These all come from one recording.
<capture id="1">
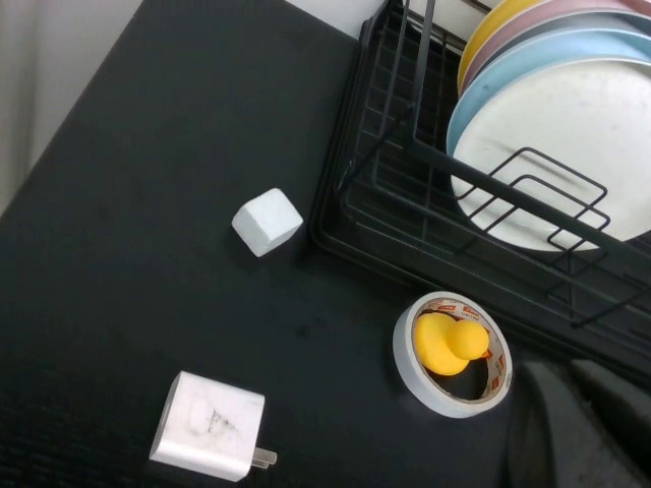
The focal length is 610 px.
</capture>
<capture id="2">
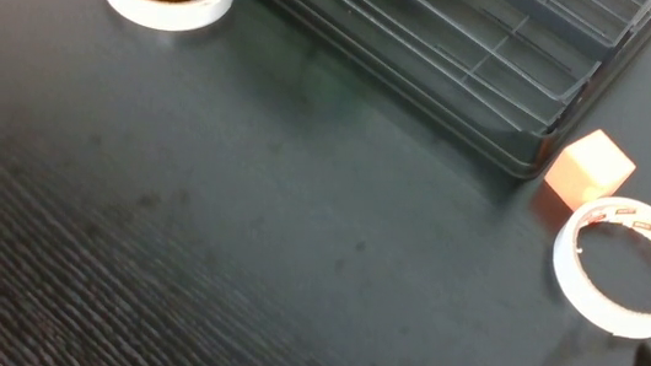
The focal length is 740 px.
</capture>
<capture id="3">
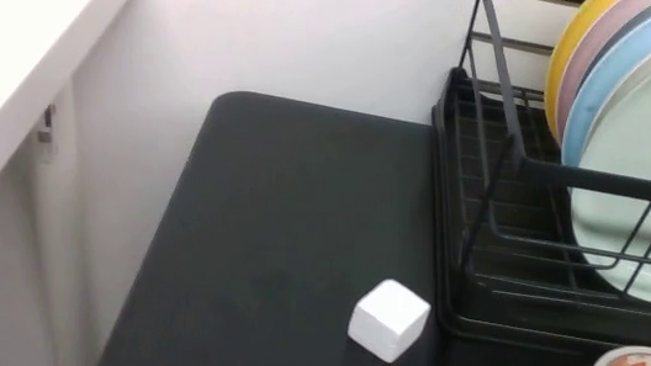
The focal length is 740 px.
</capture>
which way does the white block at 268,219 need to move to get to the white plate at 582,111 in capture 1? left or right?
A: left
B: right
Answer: B
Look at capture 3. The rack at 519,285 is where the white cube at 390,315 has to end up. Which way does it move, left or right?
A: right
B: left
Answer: A
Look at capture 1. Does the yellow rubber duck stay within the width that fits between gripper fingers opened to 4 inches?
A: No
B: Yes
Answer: B
